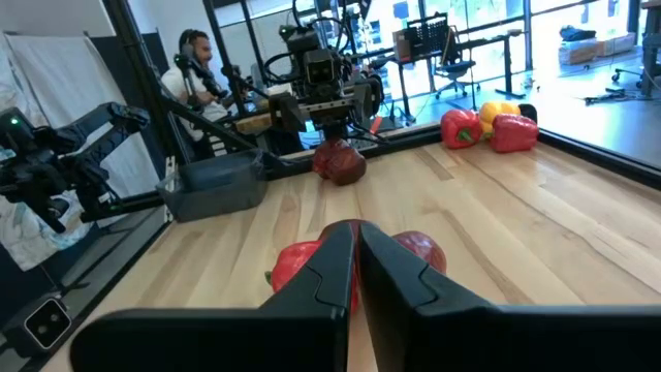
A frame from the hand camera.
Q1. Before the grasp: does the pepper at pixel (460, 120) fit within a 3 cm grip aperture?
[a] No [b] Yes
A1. a

